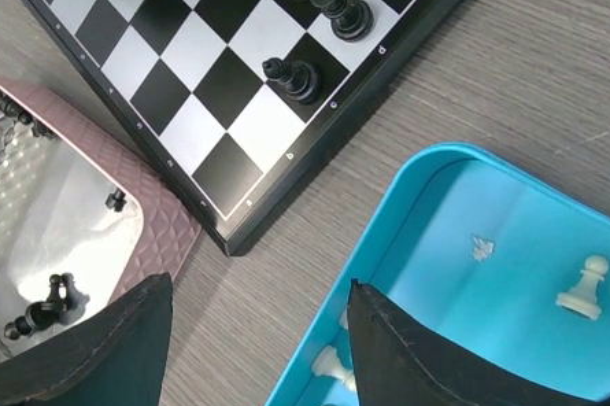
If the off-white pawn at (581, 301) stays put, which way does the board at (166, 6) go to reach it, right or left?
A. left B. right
B
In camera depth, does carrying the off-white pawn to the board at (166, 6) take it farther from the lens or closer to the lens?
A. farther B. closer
A
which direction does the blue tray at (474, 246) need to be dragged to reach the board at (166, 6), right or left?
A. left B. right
A
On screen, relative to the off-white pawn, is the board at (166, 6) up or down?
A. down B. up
B
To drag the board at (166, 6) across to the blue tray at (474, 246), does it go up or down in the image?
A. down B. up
A
